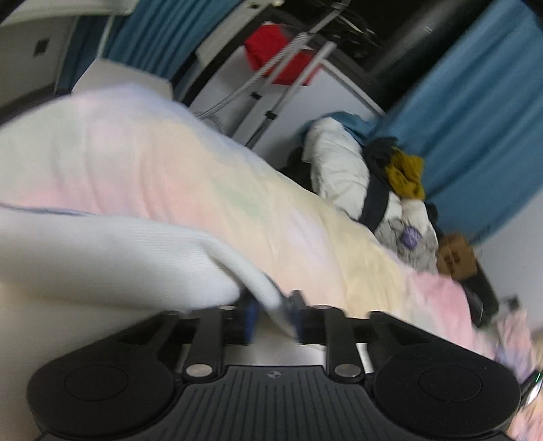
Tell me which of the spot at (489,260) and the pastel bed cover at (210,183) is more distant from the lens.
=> spot at (489,260)
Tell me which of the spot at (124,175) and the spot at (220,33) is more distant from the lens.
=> spot at (220,33)
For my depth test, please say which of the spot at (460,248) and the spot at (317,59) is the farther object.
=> spot at (460,248)
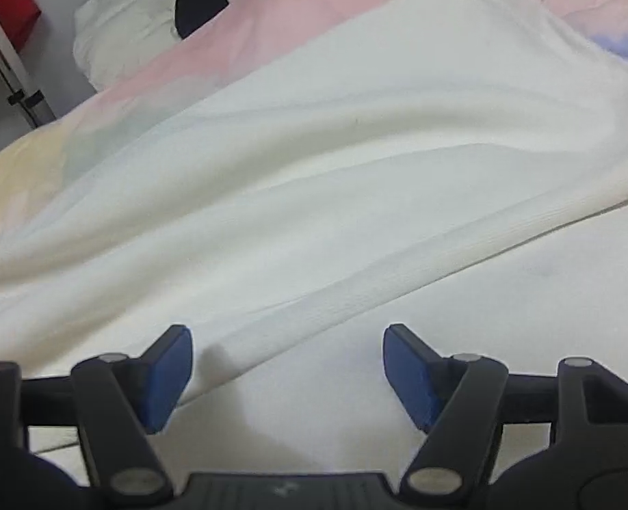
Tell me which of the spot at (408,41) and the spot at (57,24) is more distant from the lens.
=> spot at (57,24)
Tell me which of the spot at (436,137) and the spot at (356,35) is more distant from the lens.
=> spot at (356,35)
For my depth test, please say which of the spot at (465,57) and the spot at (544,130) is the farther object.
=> spot at (465,57)
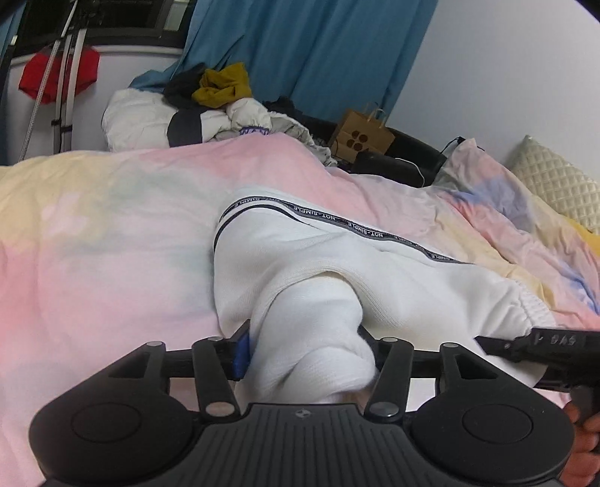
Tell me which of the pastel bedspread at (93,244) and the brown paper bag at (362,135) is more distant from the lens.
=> brown paper bag
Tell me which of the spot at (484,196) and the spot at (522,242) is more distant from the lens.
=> spot at (484,196)
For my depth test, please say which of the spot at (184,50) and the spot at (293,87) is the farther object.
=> spot at (293,87)
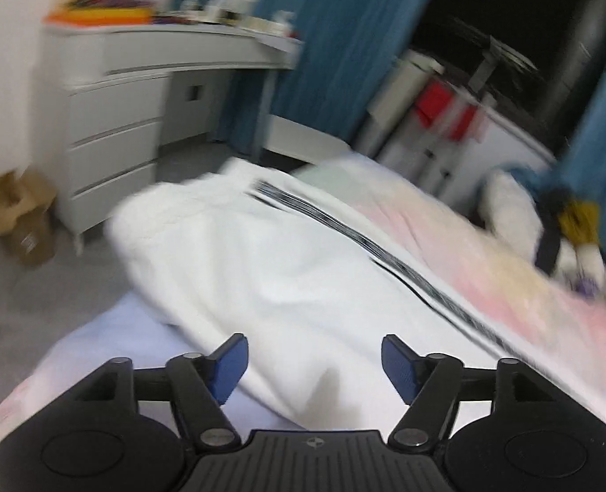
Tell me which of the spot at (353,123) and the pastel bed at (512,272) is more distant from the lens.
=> spot at (353,123)
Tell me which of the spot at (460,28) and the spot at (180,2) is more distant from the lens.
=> spot at (460,28)
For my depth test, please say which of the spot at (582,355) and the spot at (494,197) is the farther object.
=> spot at (494,197)
